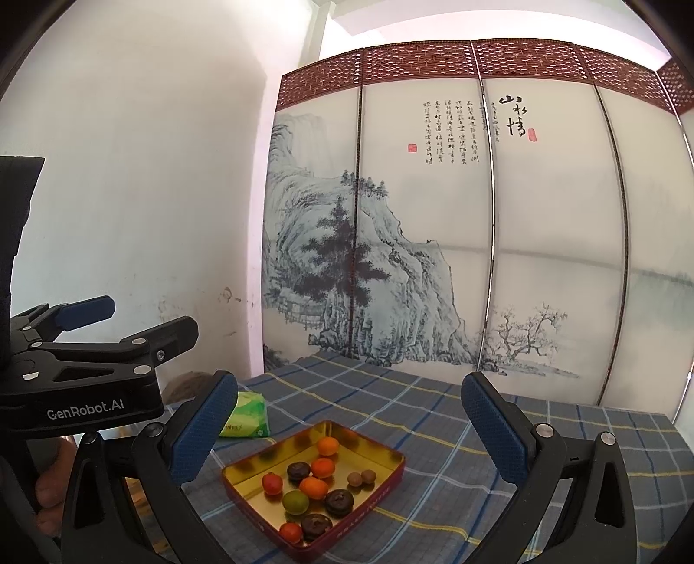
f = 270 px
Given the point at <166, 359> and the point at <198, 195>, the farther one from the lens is the point at <198, 195>.
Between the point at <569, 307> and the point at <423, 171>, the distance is 67.6 centimetres.
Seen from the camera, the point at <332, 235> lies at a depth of 103.0 centimetres.
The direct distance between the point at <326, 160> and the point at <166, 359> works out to 107.4 centimetres.
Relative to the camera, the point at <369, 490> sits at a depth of 33.8 centimetres.
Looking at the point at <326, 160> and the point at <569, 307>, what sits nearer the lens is the point at <569, 307>.
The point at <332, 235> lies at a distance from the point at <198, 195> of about 62.7 centimetres.
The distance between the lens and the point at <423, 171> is 84.2 centimetres.
